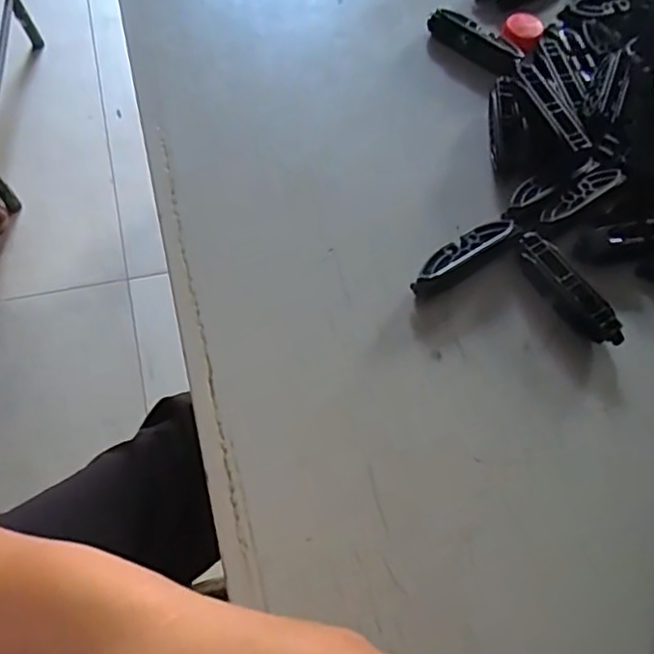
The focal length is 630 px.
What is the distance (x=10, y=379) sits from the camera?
92.1 cm

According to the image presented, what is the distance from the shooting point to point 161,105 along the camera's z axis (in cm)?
41.8

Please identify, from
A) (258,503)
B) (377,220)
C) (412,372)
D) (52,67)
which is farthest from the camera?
(52,67)

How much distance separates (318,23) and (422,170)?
152mm

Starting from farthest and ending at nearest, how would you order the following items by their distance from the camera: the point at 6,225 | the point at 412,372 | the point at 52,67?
the point at 52,67 → the point at 6,225 → the point at 412,372

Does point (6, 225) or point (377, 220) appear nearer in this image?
point (377, 220)

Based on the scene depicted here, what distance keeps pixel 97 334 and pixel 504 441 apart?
30.38 inches

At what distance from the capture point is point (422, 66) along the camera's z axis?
0.463 metres

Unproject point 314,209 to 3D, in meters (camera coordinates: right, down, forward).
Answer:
(-0.008, -0.074, 0.398)

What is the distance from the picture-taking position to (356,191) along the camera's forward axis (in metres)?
0.413

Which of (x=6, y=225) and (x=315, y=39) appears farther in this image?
(x=6, y=225)

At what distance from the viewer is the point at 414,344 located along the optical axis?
0.357 meters

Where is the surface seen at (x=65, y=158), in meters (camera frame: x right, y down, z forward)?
(-0.457, -0.294, 1.104)

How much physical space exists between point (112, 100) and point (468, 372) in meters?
1.042

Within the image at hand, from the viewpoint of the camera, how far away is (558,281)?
368mm

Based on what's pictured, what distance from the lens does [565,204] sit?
1.283 feet

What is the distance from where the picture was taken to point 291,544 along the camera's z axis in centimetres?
30.2

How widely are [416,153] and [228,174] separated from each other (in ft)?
0.418

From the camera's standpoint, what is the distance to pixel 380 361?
0.348 meters

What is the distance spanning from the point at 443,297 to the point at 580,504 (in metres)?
0.133

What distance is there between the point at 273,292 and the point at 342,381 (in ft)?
0.224

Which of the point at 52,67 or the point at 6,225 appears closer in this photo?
the point at 6,225

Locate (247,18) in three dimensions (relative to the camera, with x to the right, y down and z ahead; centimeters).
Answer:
(-5.8, -22.5, 46.1)
